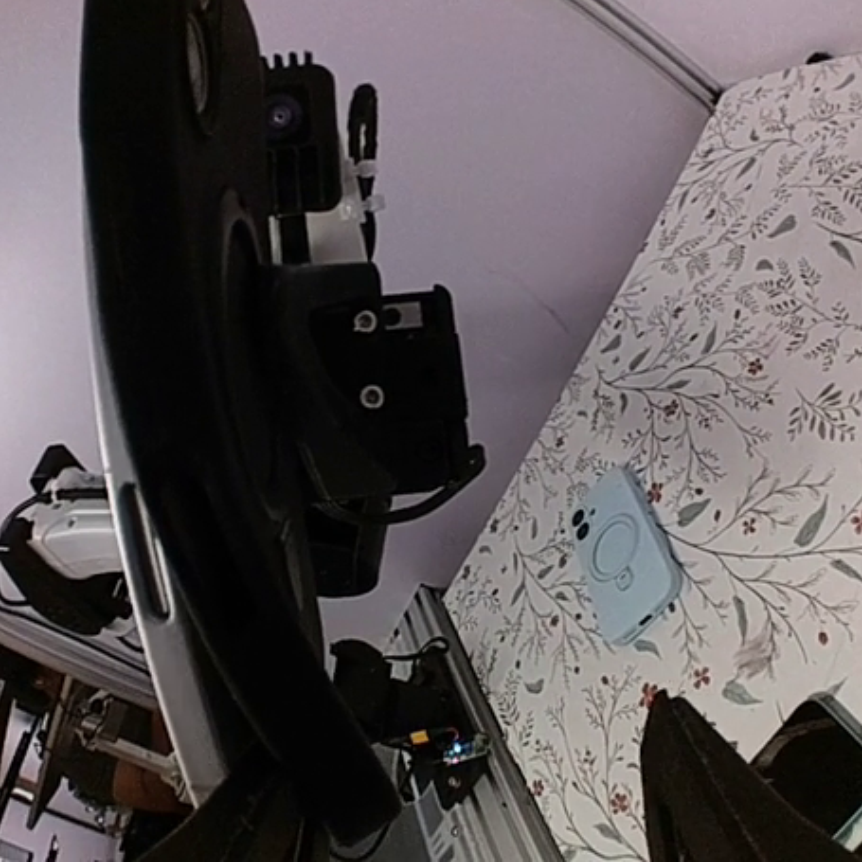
### how far do the fingers have to go forward to get to the pale blue rubbery phone case at x=622, y=550
The pale blue rubbery phone case at x=622, y=550: 12.9in.

### Is the pale blue rubbery phone case at x=622, y=550 leftward or rightward of the gripper?
I'd say right.

